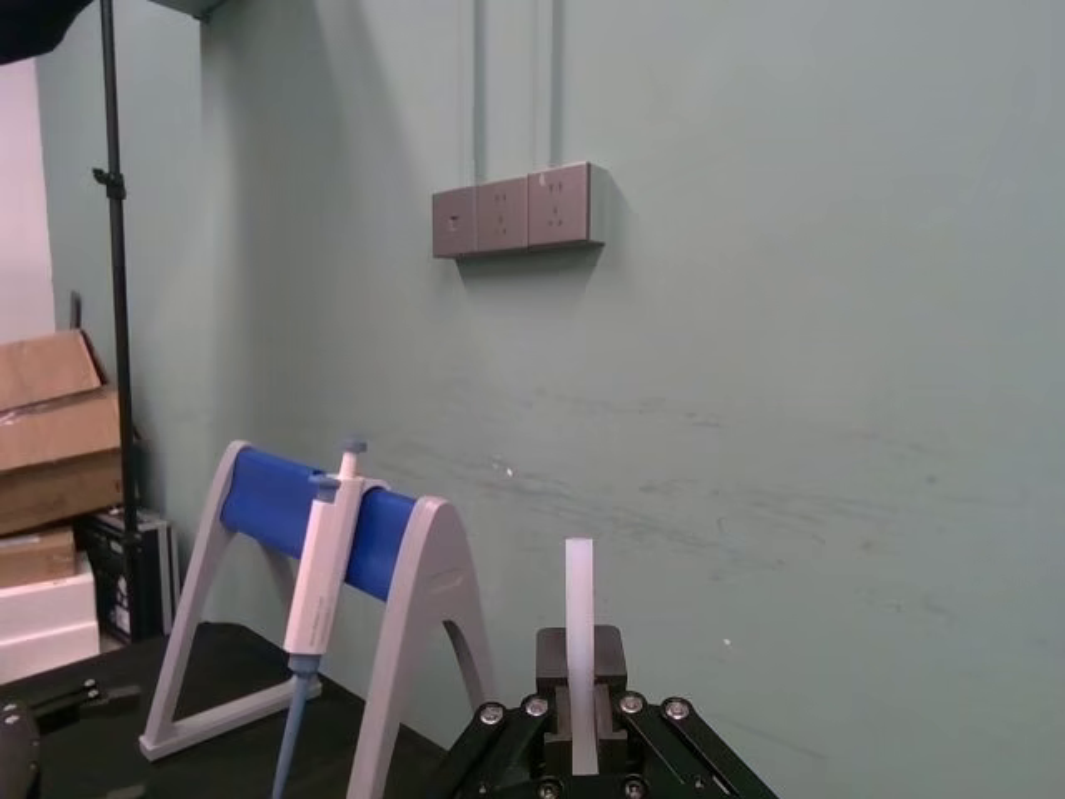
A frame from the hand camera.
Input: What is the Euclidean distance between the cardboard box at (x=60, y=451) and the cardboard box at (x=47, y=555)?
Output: 240 millimeters.
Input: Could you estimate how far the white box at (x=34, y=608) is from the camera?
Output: 1462 millimeters.
